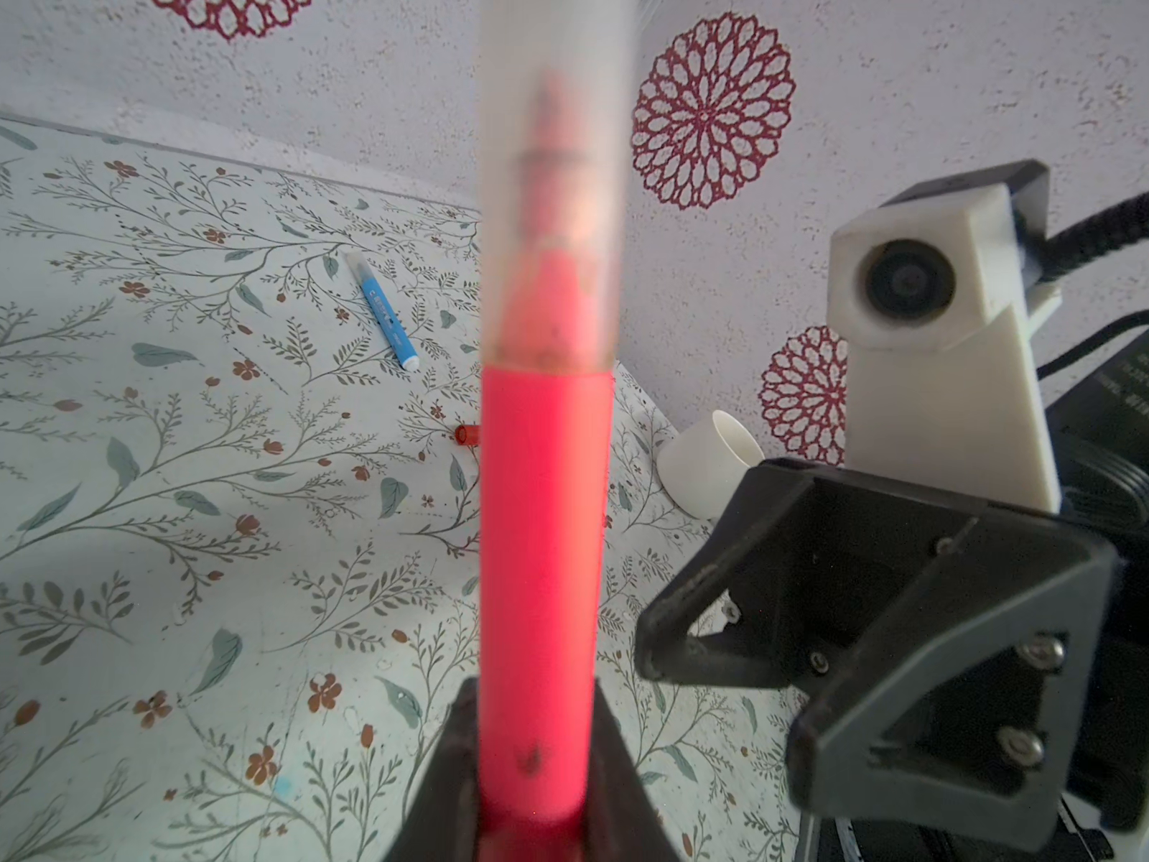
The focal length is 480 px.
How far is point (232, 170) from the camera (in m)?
0.446
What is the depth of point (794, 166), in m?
0.584
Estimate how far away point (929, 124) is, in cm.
50.7
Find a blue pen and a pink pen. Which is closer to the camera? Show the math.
Blue pen: pixel (355, 261), depth ≈ 45.9 cm
Pink pen: pixel (533, 271), depth ≈ 5.0 cm
Depths: 5.0 < 45.9
Closer to the camera: pink pen
